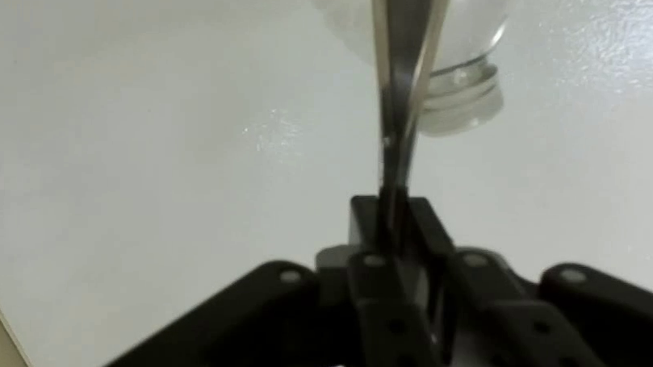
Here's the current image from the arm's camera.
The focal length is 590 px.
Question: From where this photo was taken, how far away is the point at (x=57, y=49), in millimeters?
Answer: 390 mm

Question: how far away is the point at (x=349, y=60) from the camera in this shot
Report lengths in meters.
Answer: 0.364 m

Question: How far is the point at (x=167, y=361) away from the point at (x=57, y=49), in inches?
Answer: 14.1 in

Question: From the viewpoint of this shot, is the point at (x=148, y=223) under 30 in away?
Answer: yep

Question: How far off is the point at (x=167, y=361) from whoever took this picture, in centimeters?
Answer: 9.3 cm

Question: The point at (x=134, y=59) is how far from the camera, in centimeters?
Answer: 38.6 cm

